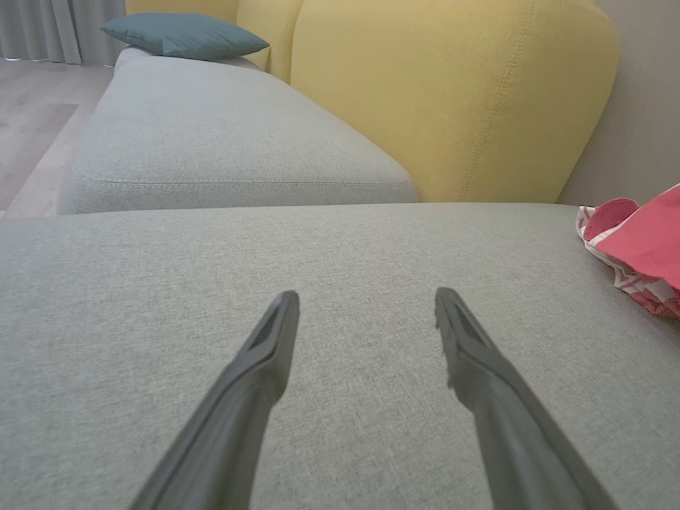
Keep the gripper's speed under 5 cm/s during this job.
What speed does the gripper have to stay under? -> 5 cm/s
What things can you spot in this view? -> I can see a grey and yellow sofa, a blue-grey pillow, a pinkish-red and white cloth item, a curtain, a wood-look floor and two gripper fingers.
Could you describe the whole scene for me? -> The camera looks low across a sofa with grey seats and rounded yellow backrests, with two grey gripper fingers reaching in from the bottom. A blue-grey pillow lies at the far end, and a pinkish-red and white cloth item is partly cut off at the right edge. Light wood-look flooring and a grey curtain show at the upper left.
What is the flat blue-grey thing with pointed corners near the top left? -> A pillow
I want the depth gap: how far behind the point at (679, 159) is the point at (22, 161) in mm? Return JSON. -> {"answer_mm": 650}
